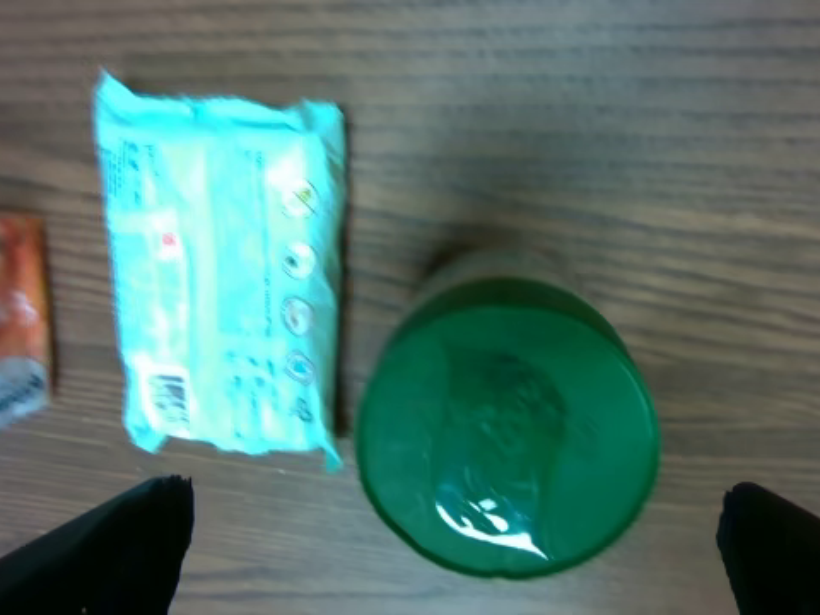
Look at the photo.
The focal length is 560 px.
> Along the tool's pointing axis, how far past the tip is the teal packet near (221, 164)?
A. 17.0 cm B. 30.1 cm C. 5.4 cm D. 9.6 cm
D.
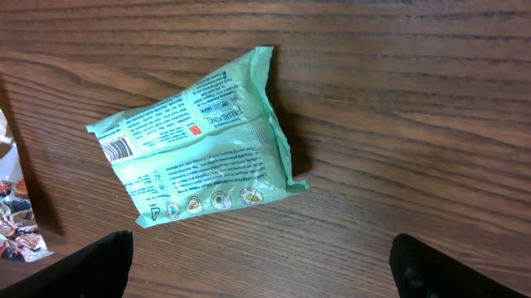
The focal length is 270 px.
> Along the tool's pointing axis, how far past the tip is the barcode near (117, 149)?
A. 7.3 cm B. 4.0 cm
A.
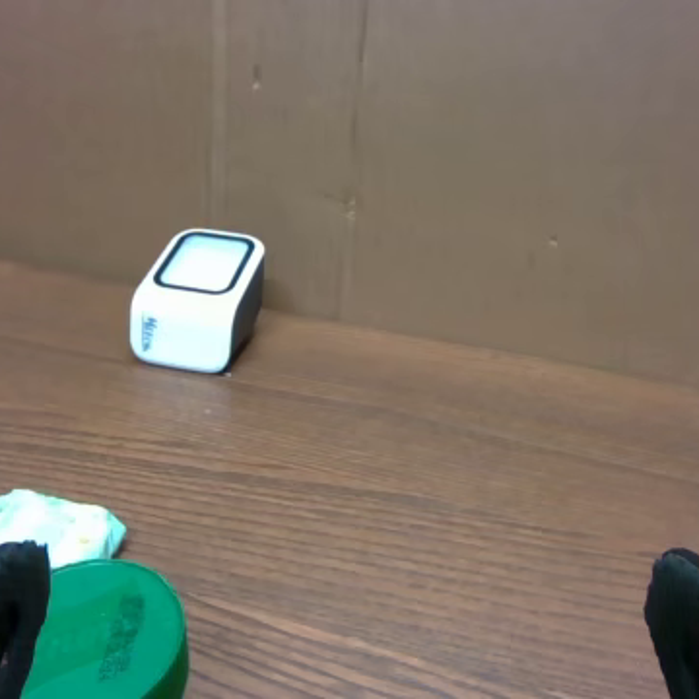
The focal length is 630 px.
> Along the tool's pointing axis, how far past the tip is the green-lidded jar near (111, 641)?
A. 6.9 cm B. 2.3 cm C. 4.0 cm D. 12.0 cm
A.
